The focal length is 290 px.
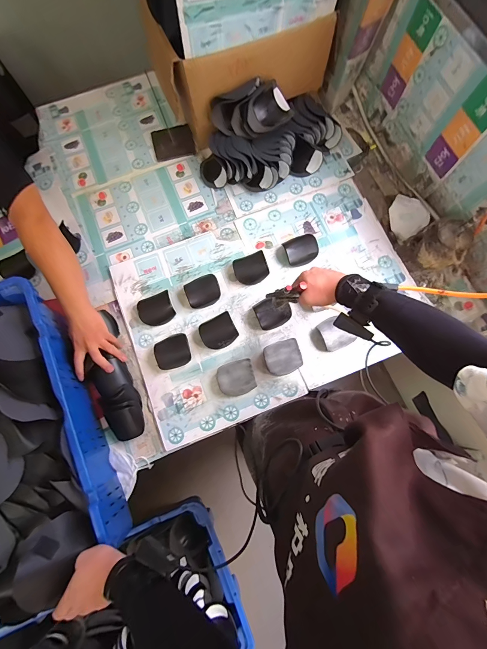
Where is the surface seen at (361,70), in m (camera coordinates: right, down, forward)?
(0.363, -0.780, 0.885)

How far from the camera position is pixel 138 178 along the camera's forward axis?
0.911m

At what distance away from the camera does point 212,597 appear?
0.841m

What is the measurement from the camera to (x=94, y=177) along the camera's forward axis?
92.4 cm

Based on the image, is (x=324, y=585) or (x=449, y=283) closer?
(x=324, y=585)

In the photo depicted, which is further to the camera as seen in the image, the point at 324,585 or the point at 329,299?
the point at 329,299

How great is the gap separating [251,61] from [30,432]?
0.993 meters

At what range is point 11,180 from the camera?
74.8 centimetres

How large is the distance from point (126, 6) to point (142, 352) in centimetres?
178.9

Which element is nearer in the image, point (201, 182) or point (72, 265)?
point (72, 265)

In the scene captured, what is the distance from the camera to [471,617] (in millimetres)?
181

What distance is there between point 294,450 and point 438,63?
932mm

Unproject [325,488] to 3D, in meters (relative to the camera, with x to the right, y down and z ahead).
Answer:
(0.089, 0.179, 0.315)

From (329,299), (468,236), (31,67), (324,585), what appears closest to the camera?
(324,585)

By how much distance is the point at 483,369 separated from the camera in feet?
0.992

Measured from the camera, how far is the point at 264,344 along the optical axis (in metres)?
0.781

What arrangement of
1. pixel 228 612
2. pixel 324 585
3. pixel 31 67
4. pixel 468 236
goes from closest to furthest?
pixel 324 585 → pixel 468 236 → pixel 228 612 → pixel 31 67

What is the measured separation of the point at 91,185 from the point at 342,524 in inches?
42.07

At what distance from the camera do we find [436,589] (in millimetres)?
196

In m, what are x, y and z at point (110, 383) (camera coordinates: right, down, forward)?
(-0.334, 0.147, 0.725)

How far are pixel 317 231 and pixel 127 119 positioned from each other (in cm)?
74.7

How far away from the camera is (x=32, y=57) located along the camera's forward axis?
1448 mm

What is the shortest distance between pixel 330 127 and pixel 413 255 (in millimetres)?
451
